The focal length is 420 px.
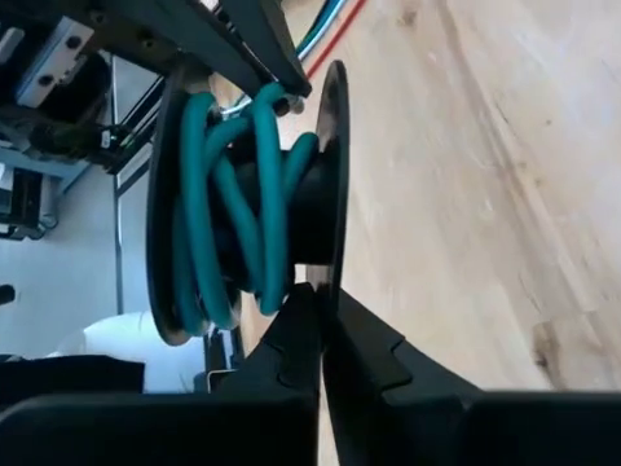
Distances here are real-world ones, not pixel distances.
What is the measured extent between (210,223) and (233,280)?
1.8 centimetres

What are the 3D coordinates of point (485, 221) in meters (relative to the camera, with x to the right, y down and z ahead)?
(0.126, -0.008, 0.310)

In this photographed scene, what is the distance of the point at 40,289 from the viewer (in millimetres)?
2847

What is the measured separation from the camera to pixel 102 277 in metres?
2.237

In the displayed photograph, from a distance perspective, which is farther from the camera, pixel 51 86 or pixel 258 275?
pixel 51 86

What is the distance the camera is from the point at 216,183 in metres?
0.104

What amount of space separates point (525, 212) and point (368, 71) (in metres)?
0.198

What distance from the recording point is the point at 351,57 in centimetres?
41.5

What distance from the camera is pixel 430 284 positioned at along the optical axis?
1.083ft

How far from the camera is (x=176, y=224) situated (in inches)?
3.93

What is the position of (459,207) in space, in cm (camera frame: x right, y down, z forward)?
(11.2, -1.9, 32.4)

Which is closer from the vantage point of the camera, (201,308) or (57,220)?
(201,308)

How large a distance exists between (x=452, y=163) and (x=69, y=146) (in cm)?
58.4

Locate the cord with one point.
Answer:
(236, 194)

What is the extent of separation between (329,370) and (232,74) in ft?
0.289

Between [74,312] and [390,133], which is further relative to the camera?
[74,312]

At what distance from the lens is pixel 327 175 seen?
0.344 feet

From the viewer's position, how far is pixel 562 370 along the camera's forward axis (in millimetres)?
266
